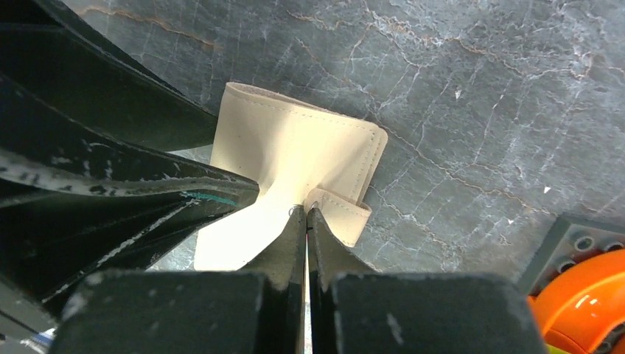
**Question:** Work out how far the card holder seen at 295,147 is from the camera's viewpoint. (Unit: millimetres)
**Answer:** 143

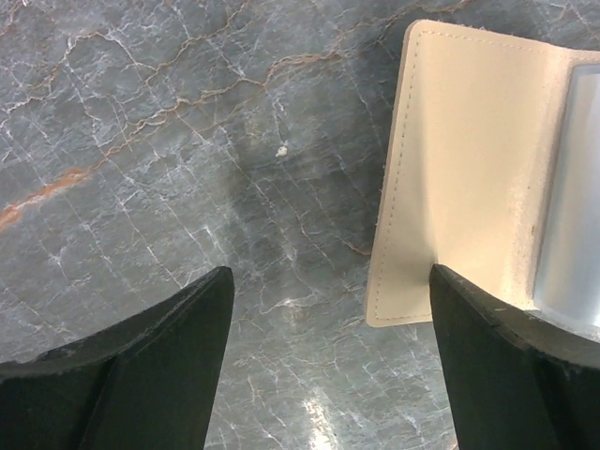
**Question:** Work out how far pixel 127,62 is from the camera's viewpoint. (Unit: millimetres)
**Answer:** 157

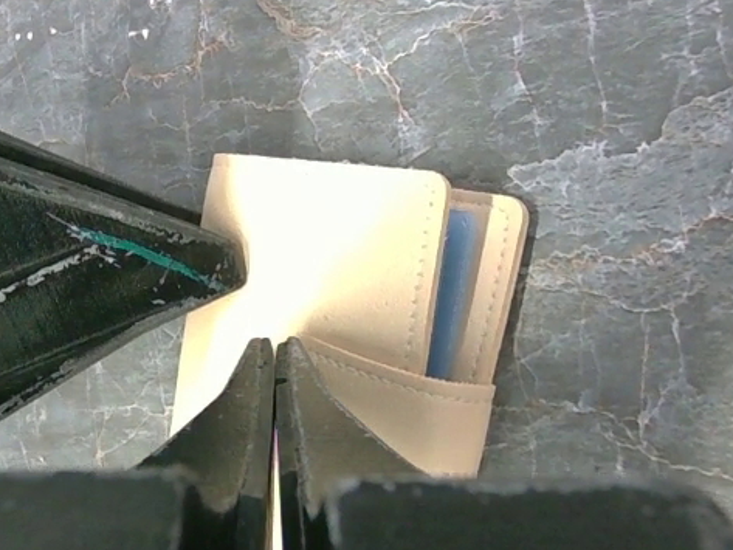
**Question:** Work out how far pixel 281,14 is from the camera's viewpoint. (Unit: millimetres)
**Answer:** 182

